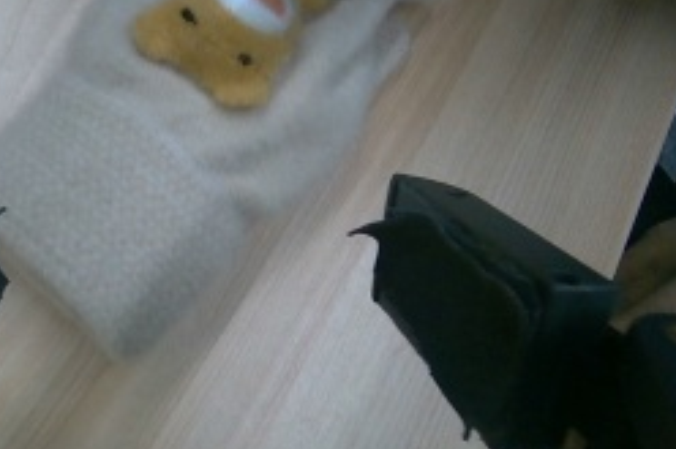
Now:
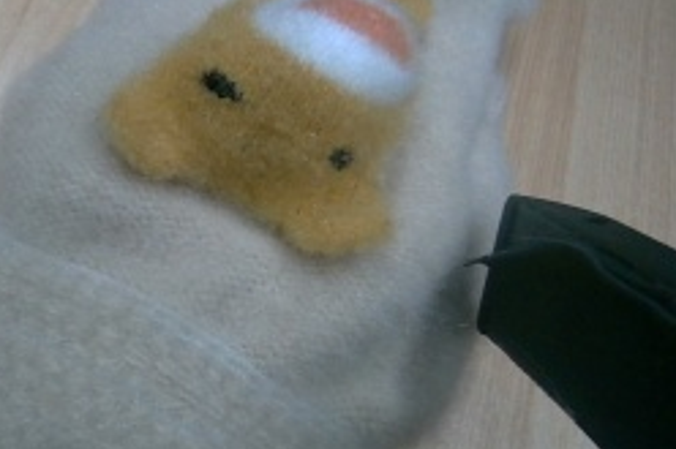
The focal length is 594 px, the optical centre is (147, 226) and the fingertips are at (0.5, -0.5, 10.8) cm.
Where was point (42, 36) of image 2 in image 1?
out of view
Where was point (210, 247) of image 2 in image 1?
[175, 95]
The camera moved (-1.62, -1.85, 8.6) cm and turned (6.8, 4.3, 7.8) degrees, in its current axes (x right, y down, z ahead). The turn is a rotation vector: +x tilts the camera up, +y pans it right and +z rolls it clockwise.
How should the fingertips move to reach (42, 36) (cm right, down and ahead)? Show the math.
Same point in image 1: out of view, so can't triangulate
Estimated depth ≈ 14.6 cm
Right of the camera = (x - centre x) · depth / focal length = (42 - 147) · 14.6 / 594 = -2.6 cm
Down from the camera = (y - centre y) · depth / focal length = (36 - 226) · 14.6 / 594 = -4.7 cm
Offset = (right, down, depth) - fingertips = (-2.6, -4.7, 14.6) - (0.5, -0.5, 10.8) = (-3.1, -4.2, 3.8) cm
Between the fingers? no
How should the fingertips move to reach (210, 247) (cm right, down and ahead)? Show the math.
Same point in image 1: (175, 95)
Lens distortion: small
Corrected for the turn = (175, 95) rotated by (-6.8, -4.3, -7.8) degrees = (117, 168)
Shift in x = 117 - 210 = -93 px
Pixels from centre = 117 - 147 = -30 px
Depth = (focal length · move right - pixels from centre · move ahead) / shift = (594 · (-1.62) - (-30) · 8.6) / (-93) = (-962.28 - (-258)) / (-93) = -704.28 / (-93) = 7.6 cm
Right of the camera = (x - centre x) · depth / focal length = (210 - 147) · 7.6 / 594 = 0.8 cm
Down from the camera = (y - centre y) · depth / focal length = (247 - 226) · 7.6 / 594 = 0.3 cm
Offset = (right, down, depth) - fingertips = (0.8, 0.3, 7.6) - (0.5, -0.5, 10.8) = (0.3, 0.8, -3.2) cm
Between the fingers? maybe
